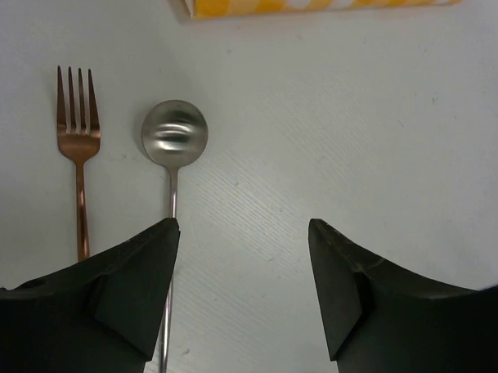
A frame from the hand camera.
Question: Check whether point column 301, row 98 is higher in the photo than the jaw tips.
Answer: Yes.

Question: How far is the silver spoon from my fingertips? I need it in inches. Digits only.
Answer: 4.3

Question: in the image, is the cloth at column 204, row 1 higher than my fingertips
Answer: Yes.

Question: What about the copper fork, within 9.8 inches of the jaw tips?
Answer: Yes.

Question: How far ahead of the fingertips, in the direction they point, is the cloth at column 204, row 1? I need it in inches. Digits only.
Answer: 7.0

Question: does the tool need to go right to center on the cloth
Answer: No.

